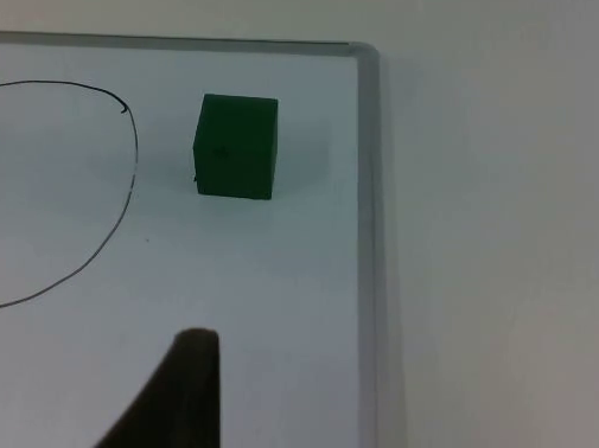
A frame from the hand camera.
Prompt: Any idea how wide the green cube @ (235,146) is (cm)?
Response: 5.2 cm

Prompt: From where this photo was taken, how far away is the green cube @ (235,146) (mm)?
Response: 449 mm

